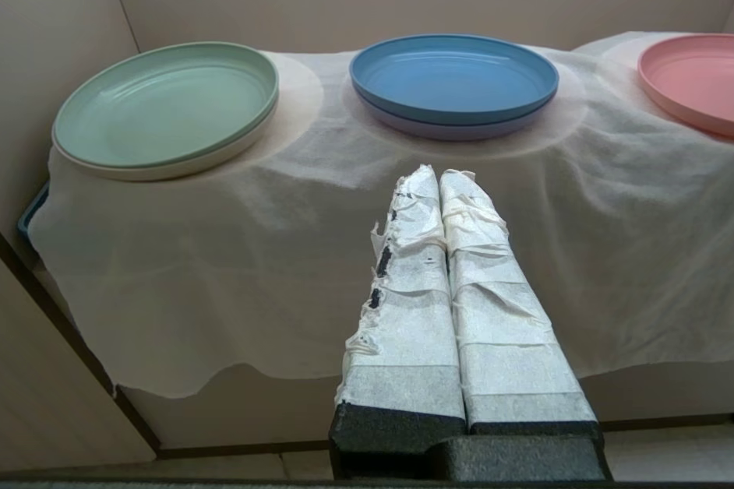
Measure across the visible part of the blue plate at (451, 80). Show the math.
Physical size ~ 19.4 cm
Endpoints: (352, 80), (558, 80)
Size in the image = 558 - 352 = 206 px
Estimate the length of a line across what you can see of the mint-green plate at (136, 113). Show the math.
Physical size ~ 19.4 cm
Endpoints: (53, 134), (277, 78)
Size in the image = sqrt((277 - 53)**2 + (134 - 78)**2) = 231 px
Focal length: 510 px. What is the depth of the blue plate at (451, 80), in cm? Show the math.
Distance = focal length * physical size / size in the image = 510 * 19.4 / 206 = 48.0 cm
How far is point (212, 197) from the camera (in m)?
0.402
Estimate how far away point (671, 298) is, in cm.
47.3
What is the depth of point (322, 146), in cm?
43.8
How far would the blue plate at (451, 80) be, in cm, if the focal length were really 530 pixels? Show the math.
Distance = focal length * physical size / size in the image = 530 * 19.4 / 206 = 49.9 cm
